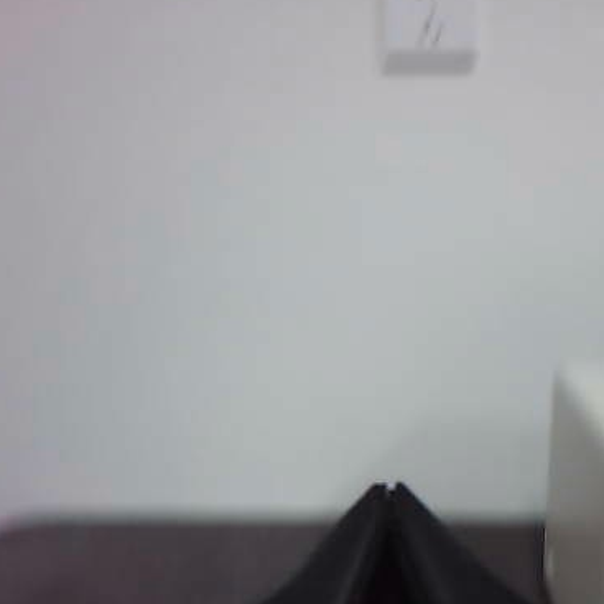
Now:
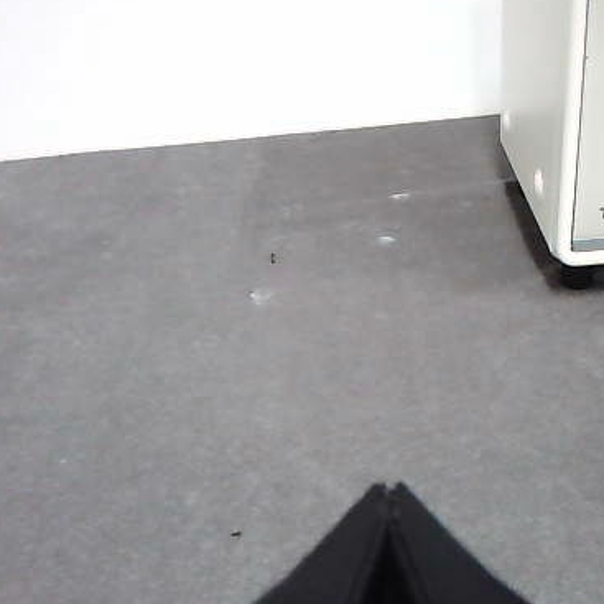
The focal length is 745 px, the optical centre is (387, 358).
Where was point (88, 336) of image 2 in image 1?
out of view
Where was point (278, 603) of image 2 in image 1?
on the gripper
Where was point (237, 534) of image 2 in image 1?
out of view
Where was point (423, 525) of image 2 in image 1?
on the gripper
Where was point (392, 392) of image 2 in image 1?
out of view
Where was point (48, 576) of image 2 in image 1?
out of view
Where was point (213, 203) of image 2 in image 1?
hidden
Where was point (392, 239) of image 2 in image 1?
out of view
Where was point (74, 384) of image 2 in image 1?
out of view
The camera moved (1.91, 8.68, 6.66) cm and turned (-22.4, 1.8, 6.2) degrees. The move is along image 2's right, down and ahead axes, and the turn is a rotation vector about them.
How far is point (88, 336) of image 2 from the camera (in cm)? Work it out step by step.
In image 1: out of view, so can't triangulate
Depth by eye ≈ 41.4 cm
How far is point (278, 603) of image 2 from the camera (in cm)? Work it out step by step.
In image 1: it moves with the camera, so can't triangulate
Depth by eye ≈ 8.9 cm
